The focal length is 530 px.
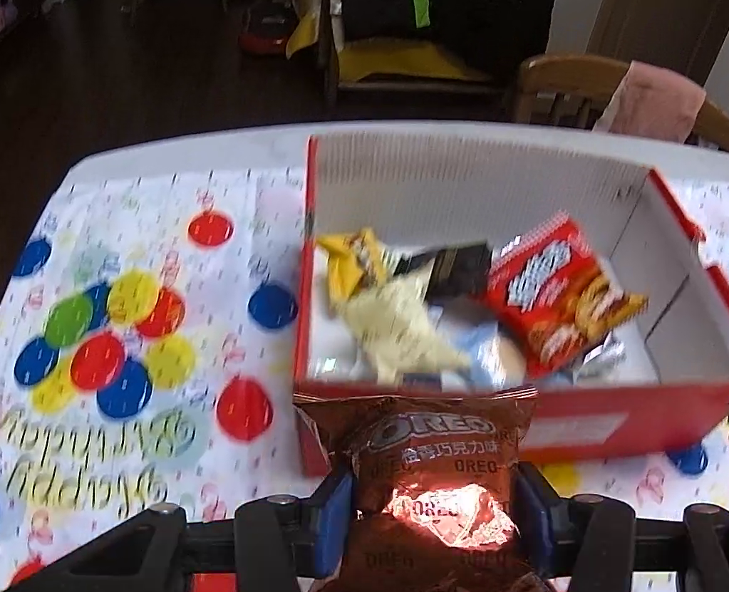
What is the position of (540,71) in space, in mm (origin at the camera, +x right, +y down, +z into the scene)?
(272, -371, 779)

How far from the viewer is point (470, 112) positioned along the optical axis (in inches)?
80.94

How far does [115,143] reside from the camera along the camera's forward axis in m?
1.855

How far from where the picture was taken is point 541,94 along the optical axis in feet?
2.788

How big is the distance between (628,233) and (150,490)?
426 millimetres

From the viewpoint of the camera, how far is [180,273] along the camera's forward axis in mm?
418

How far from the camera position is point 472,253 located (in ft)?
1.292

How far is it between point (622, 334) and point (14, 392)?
0.484 meters

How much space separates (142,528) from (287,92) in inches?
87.95

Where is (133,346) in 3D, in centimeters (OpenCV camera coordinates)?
(-17.1, 3.4, 36.7)

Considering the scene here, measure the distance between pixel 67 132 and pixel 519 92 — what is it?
1.904 metres

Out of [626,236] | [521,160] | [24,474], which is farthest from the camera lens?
[626,236]

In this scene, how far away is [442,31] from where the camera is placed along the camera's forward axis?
178.3 cm

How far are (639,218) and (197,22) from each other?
3109 mm

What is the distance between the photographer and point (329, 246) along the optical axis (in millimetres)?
387

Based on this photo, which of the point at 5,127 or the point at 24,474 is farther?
the point at 5,127

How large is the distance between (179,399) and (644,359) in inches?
13.96

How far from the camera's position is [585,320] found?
0.327 meters

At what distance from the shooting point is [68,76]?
2.320 meters

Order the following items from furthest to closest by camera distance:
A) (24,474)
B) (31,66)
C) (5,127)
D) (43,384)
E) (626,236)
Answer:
1. (31,66)
2. (5,127)
3. (626,236)
4. (43,384)
5. (24,474)

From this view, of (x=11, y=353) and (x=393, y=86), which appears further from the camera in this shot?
(x=393, y=86)

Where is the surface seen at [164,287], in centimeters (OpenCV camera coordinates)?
(-16.0, -0.9, 40.6)

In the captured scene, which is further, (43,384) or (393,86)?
(393,86)
